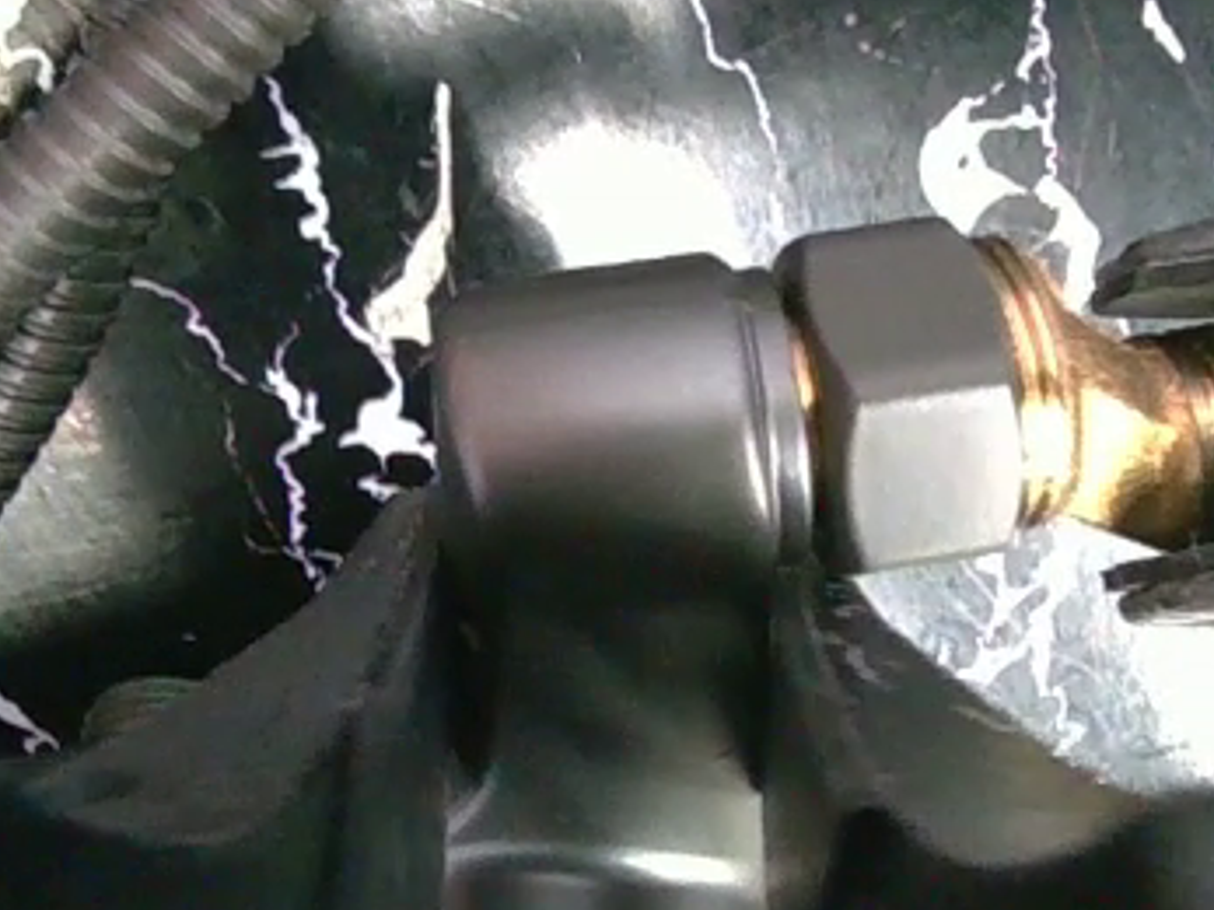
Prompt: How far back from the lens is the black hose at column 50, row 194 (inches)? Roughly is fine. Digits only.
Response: 5

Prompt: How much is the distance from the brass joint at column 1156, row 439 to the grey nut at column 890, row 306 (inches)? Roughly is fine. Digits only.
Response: 1

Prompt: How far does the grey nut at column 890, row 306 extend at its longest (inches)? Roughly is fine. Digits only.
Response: 1

